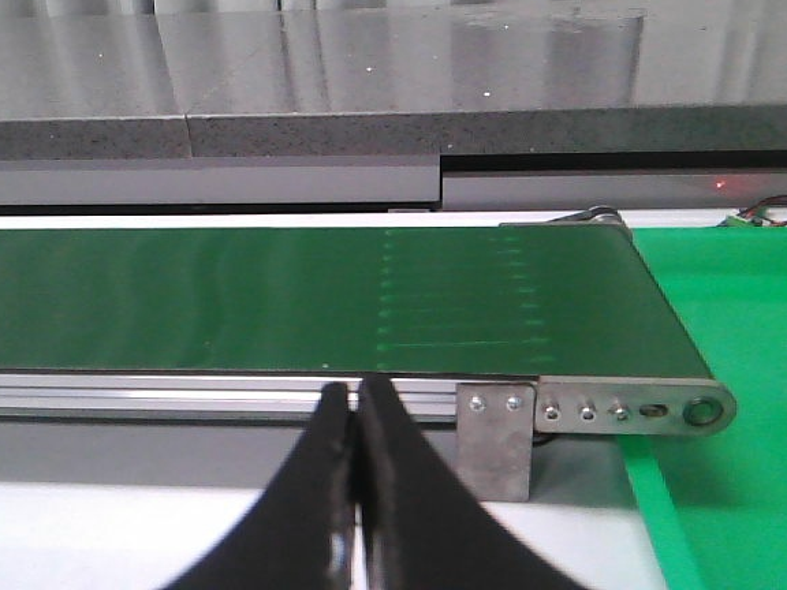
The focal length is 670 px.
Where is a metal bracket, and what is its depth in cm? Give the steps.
Location: (493, 411)
Opposite edges: (458, 441), (532, 441)
Apparent size = 532 − 458 = 74 px
Physical size ≈ 3.3 cm
Distance from the camera = focal length × physical size ÷ apparent size = 670 × 3.3 ÷ 74 = 29.9 cm
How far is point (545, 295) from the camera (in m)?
0.354
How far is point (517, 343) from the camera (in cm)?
31.9
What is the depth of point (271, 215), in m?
0.640
